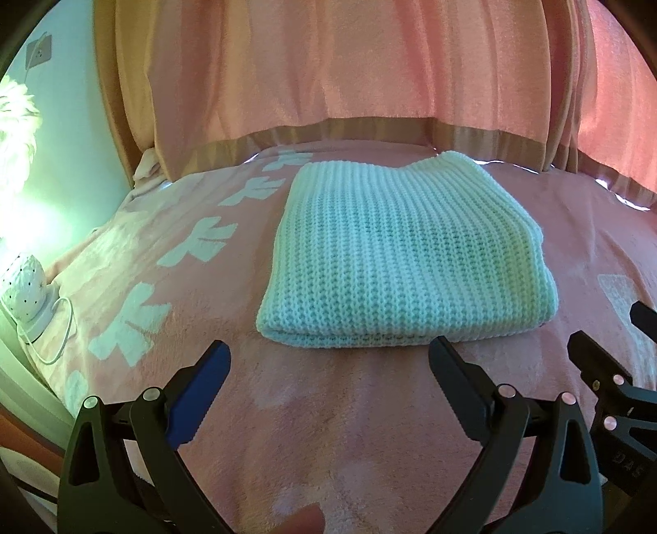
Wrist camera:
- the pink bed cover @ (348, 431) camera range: 136 millimetres
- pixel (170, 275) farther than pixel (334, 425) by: 134 millimetres
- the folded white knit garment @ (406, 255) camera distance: 167 millimetres
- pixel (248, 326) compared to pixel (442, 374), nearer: pixel (442, 374)
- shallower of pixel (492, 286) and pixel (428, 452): pixel (428, 452)
